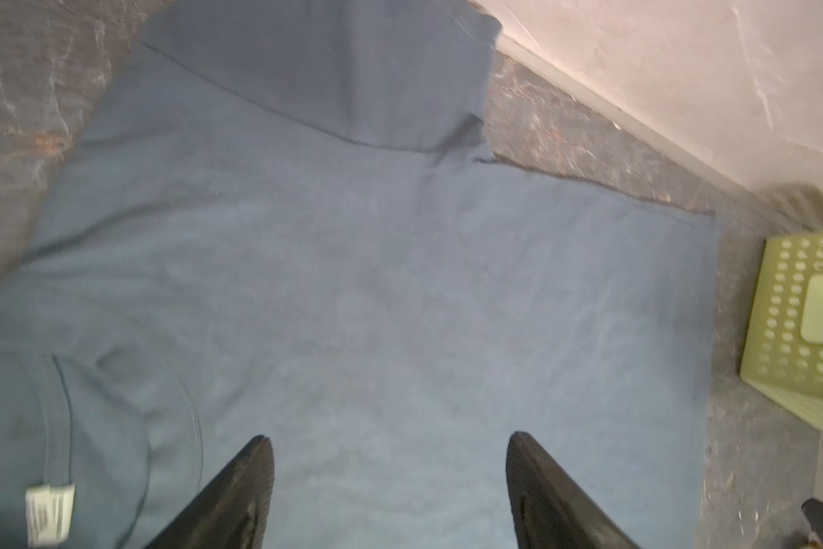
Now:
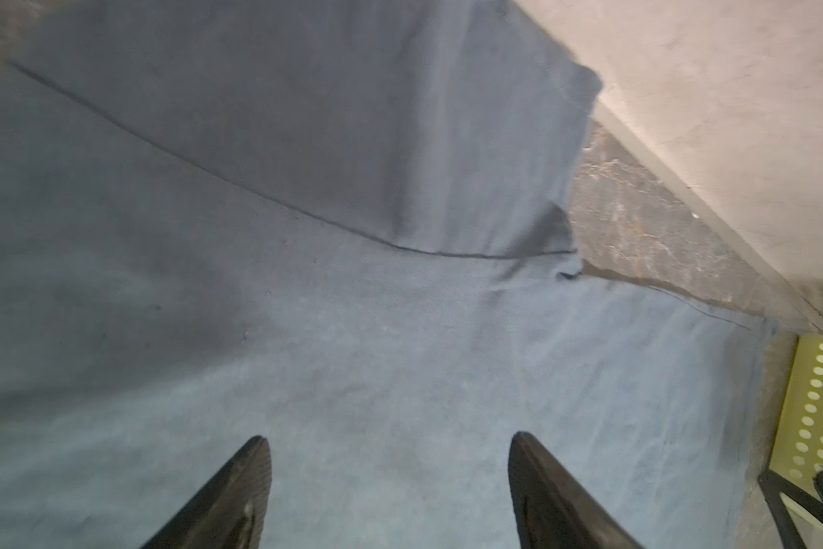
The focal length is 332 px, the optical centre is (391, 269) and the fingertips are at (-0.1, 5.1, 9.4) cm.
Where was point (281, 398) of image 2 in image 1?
[286, 229]
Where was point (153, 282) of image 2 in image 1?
[207, 153]
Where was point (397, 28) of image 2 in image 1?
[335, 1]
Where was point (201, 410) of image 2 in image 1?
[238, 230]
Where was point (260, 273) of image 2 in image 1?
[266, 153]
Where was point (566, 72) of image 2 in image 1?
[470, 19]
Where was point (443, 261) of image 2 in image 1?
[387, 152]
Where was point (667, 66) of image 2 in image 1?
[551, 5]
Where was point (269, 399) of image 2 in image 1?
[279, 228]
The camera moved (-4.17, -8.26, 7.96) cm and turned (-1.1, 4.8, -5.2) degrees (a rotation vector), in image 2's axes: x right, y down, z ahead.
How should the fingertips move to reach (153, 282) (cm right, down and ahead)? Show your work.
In image 1: (207, 153)
Lens distortion: small, but non-square pixels can throw off triangulation
Depth: about 11.1 cm
Right of the camera = (x - centre x) * depth / focal length = (153 - 391) * 11.1 / 332 = -8.0 cm
Down from the camera = (y - centre y) * depth / focal length = (282 - 269) * 11.1 / 332 = 0.4 cm
Offset = (right, down, depth) - fingertips = (-8.0, 0.4, 11.1) - (-0.1, 5.1, 9.4) = (-7.9, -4.7, 1.7) cm
Between the fingers? no
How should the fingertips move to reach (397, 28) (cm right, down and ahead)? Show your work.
In image 1: (335, 1)
Lens distortion: small
Corrected for the turn = (335, 1) rotated by (1.1, -4.8, 5.2) degrees = (331, -19)
Parallax in x = 331 - 397 = -66 px
Pixels from centre = 331 - 391 = -60 px
Depth = (focal length * move right - pixels from centre * move ahead) / parallax = (332 * (-4.17) - (-60) * 7.96) / (-66) = (-1384.44 - (-477.6)) / (-66) = -906.84 / (-66) = 13.7 cm
Right of the camera: about 0.2 cm
Down from the camera: about -9.3 cm
Offset = (right, down, depth) - fingertips = (0.2, -9.3, 13.7) - (-0.1, 5.1, 9.4) = (0.3, -14.4, 4.3) cm
Between the fingers? no
